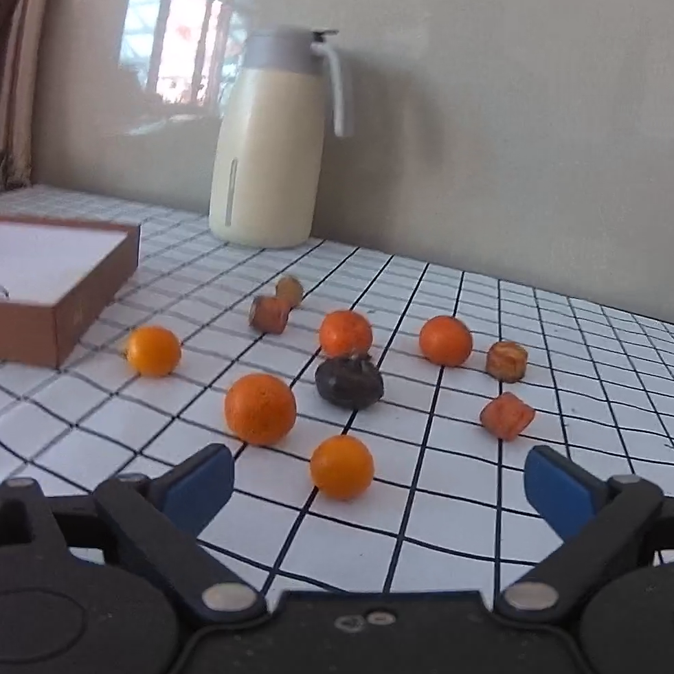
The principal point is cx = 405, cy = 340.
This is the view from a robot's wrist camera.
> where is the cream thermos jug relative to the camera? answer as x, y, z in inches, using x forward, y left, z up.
(22.8, 5.5, 7.4)
